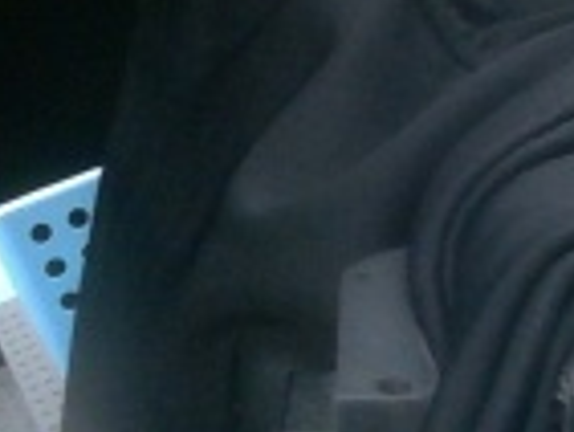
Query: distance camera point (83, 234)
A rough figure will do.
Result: 14 inches.
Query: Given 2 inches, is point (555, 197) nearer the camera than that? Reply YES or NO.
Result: NO.
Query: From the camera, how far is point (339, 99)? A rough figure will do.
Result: 6 inches.
